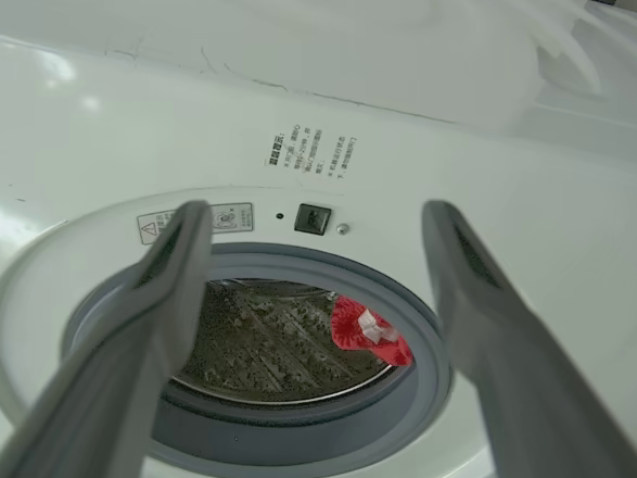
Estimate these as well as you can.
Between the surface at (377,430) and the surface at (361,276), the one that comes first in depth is the surface at (361,276).
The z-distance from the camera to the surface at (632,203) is 13.3 inches.
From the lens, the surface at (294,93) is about 11.2 inches away.
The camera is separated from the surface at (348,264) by 15.6 inches.
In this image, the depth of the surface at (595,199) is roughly 13.2 inches.
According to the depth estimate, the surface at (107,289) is 16.0 inches from the camera.
